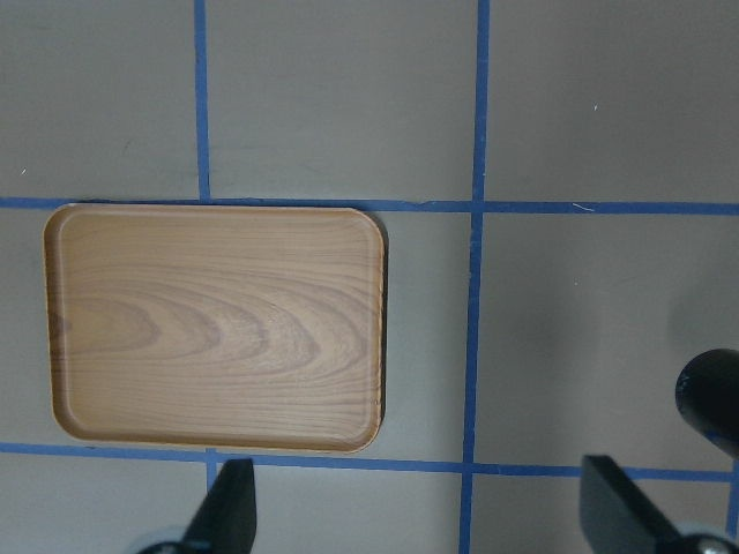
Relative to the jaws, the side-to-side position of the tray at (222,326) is 0.154 meters to the left.
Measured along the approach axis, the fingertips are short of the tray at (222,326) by 0.334 meters.
